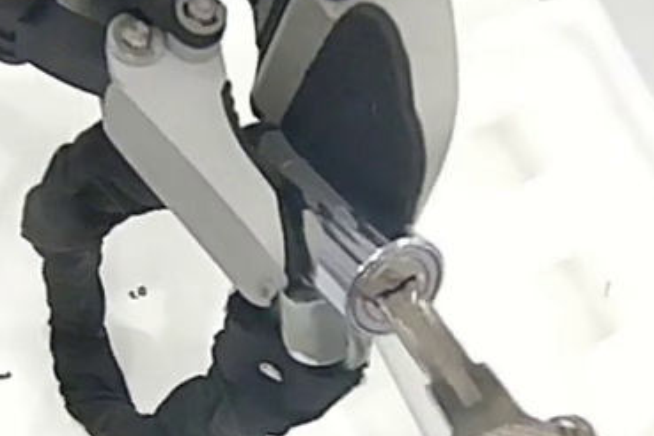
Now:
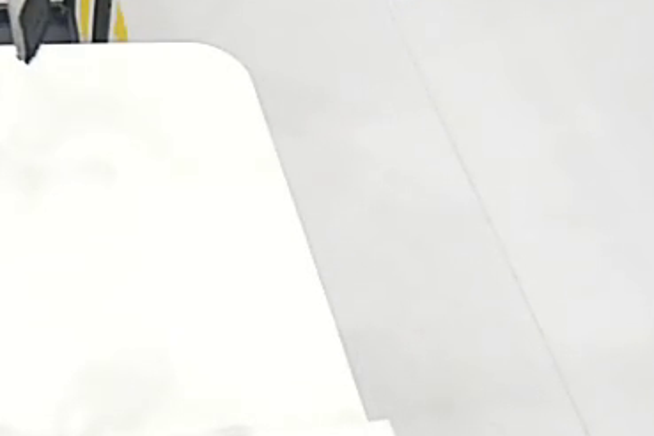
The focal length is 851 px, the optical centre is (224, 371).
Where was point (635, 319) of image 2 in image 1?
out of view
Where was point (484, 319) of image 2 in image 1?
out of view
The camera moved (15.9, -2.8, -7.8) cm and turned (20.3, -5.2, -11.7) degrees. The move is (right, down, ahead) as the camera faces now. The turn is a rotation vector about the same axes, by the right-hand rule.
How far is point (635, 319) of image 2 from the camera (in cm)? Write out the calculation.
Match in image 1: out of view, so can't triangulate
Estimated depth ~ 151.1 cm
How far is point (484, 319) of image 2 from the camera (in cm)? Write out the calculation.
Match in image 1: out of view, so can't triangulate
Estimated depth ~ 144.9 cm
